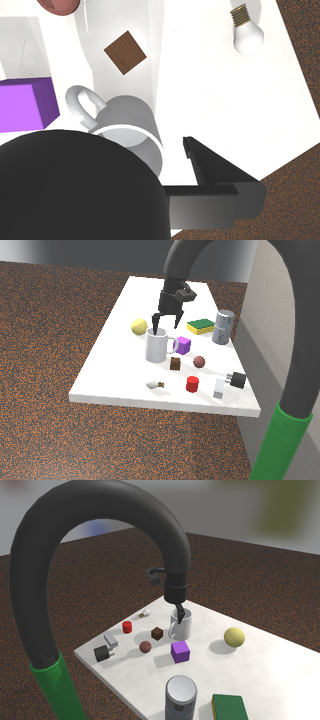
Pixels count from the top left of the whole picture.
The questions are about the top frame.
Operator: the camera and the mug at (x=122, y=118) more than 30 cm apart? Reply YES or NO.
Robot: NO
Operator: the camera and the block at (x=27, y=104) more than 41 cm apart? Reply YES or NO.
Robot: NO
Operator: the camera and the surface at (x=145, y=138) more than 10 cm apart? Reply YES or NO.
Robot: YES
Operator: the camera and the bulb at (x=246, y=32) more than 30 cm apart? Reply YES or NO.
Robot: NO
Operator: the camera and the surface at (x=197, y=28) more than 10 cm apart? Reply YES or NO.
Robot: YES
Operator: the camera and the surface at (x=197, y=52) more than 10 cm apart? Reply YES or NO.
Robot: YES
